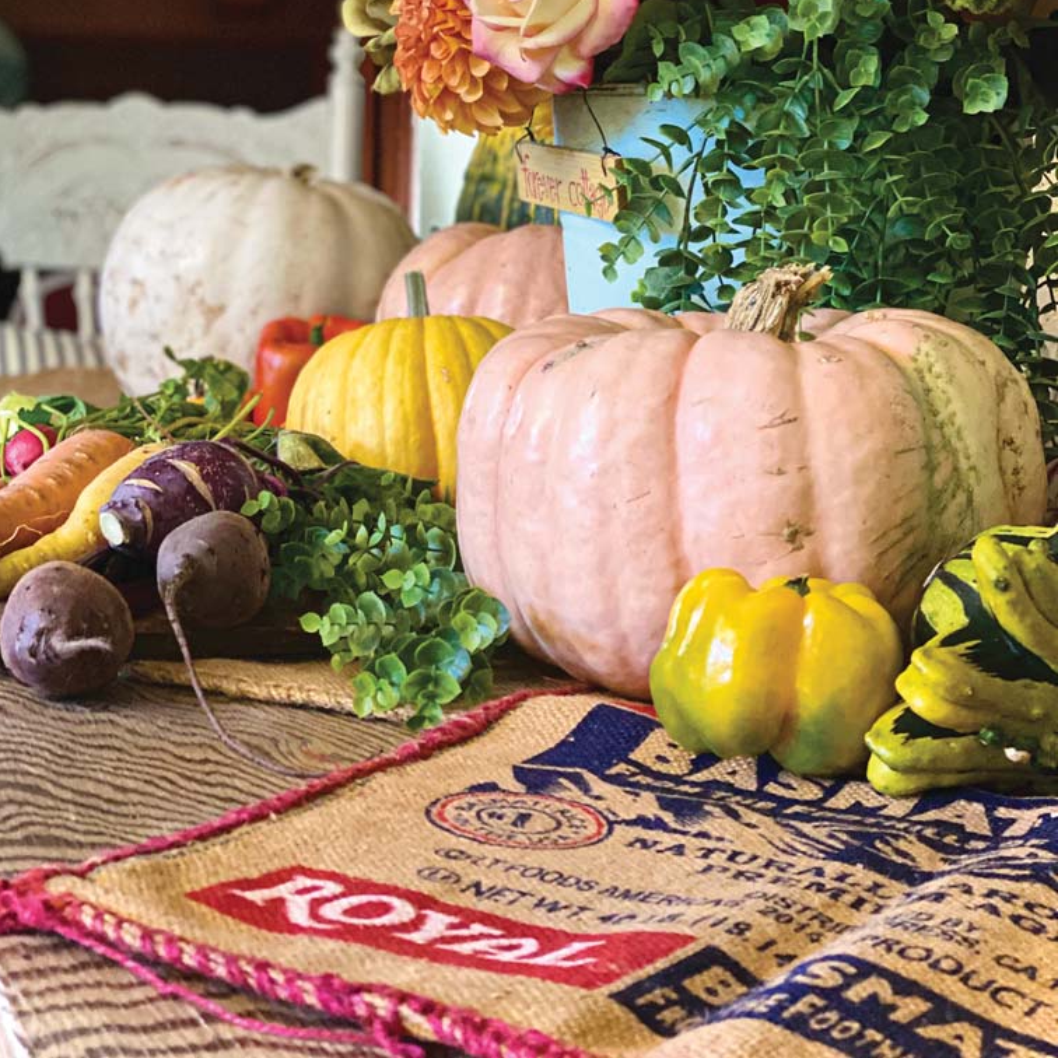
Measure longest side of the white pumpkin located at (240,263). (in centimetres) 20.1 centimeters
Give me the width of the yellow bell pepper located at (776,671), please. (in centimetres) 8.3 centimeters
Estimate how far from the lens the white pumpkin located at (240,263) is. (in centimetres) 172.3 centimeters
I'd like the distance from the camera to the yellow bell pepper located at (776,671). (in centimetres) 92.4 centimeters
